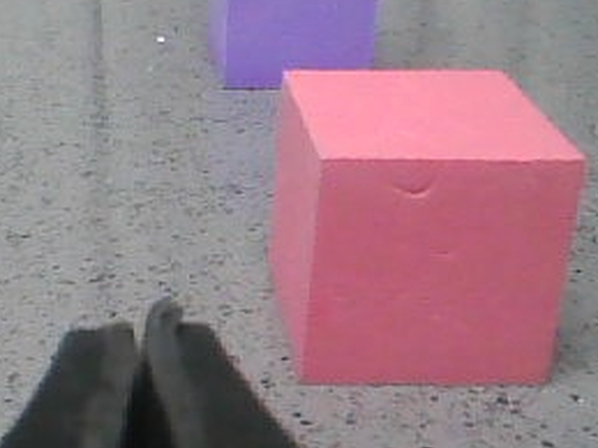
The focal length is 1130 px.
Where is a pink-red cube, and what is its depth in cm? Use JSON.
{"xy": [428, 188], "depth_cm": 25.6}
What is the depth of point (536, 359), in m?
0.275
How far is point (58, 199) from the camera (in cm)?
36.8
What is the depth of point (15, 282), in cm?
31.8
